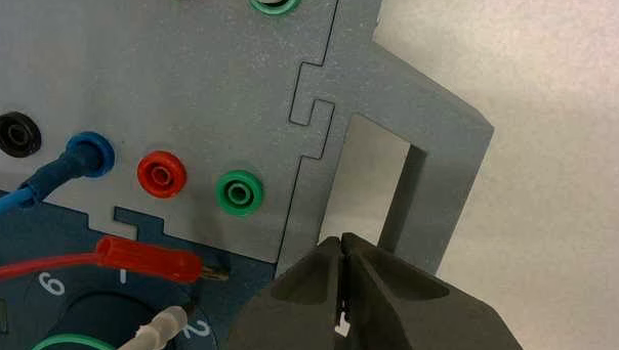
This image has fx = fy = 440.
**How far from the camera would you say the surface at (x=90, y=133) is?**
12.6 centimeters.

**how far the surface at (x=588, y=118) from the surface at (x=443, y=58)**
6.4 centimeters.

**Work out which of the surface at (x=504, y=117) and the surface at (x=272, y=22) is closer to the camera.**
The surface at (x=272, y=22).

**Straight-line distance, the surface at (x=273, y=135) to the surface at (x=272, y=22)?**
3.0 centimeters.

**From where this photo was taken, how far away is the surface at (x=443, y=58)?**
17.6 centimeters.

**If you measured from the camera, how much farther would the surface at (x=479, y=261) be than the surface at (x=273, y=135)?**
7.9 centimeters.

**how about the surface at (x=588, y=118), is it farther than 40 centimeters from the camera
Yes or no?**
No.

